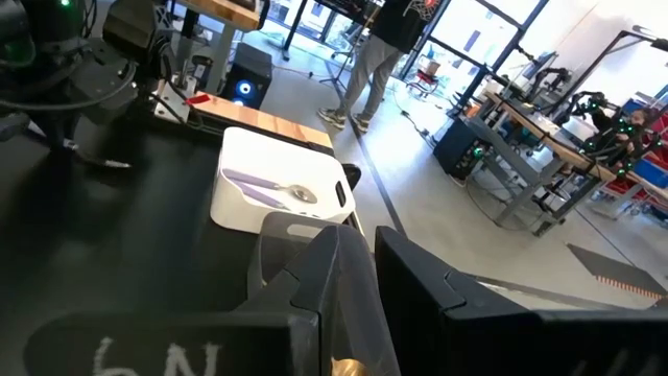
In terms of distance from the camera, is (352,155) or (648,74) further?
(648,74)

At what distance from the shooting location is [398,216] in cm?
242.7

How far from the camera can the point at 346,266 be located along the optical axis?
1.502 feet

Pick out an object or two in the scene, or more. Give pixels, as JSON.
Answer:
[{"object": "gold glint", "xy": [350, 367]}]

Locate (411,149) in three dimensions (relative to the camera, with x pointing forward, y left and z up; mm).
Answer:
(3628, -856, 386)

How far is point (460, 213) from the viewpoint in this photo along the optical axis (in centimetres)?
293.1

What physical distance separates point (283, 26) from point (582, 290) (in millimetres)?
4108

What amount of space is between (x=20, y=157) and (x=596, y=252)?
4529mm

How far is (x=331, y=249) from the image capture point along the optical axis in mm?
86

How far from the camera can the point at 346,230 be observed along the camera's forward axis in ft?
1.48

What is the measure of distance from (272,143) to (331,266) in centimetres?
48.5

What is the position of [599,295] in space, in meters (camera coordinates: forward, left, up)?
(2.813, -2.248, -0.914)

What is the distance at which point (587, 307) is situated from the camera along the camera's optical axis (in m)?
2.52

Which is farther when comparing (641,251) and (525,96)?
(641,251)

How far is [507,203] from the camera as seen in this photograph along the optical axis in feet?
11.34

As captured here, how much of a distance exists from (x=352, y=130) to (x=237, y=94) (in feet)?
5.09

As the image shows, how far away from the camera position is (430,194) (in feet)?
9.68

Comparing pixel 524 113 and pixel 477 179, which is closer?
pixel 524 113
